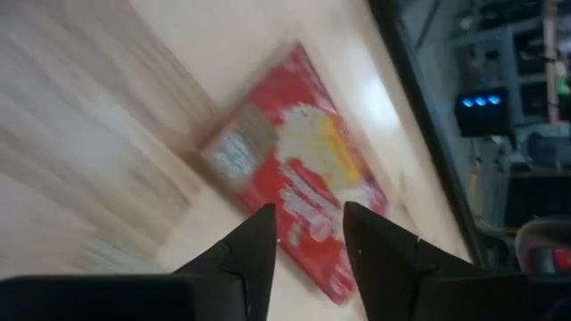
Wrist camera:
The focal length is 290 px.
In gripper coordinates, the vertical delta from the gripper's pointing axis to the packet @ (308, 214) is 4.5 centimeters down.
Counting only the direction the gripper points, the packet @ (308, 214) is ahead of the jaw tips by 7.8 centimeters.
